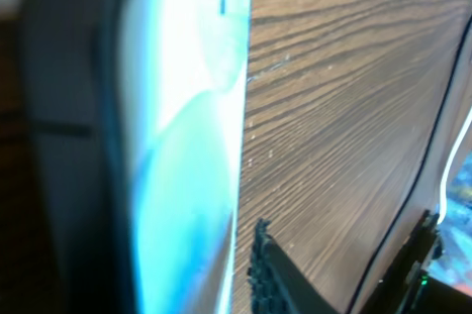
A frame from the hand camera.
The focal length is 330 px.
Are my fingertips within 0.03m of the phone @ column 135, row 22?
No
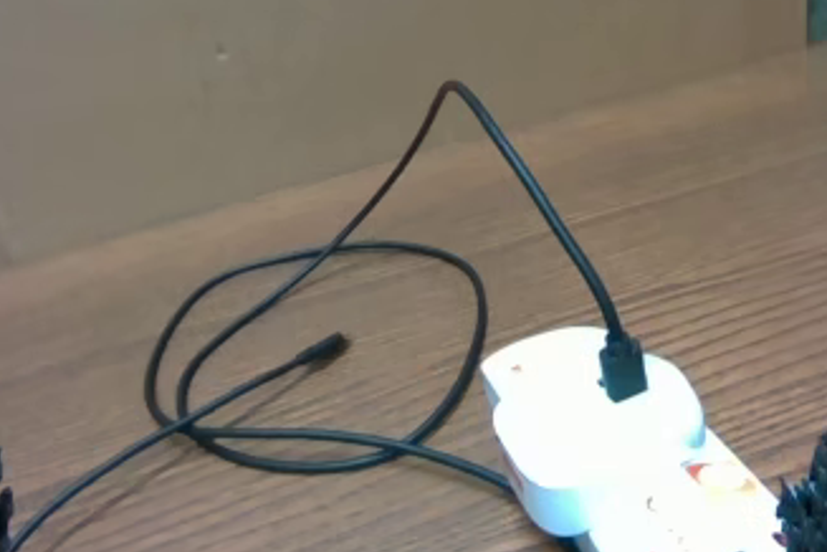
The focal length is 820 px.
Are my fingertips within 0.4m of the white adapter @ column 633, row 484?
Yes
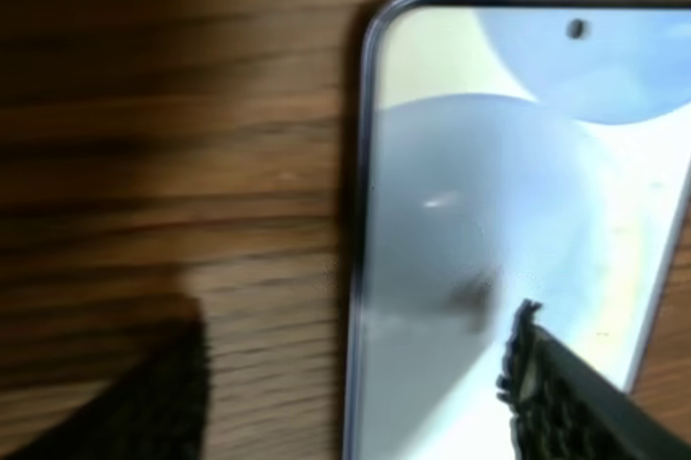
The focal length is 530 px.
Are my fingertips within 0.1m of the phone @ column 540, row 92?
Yes
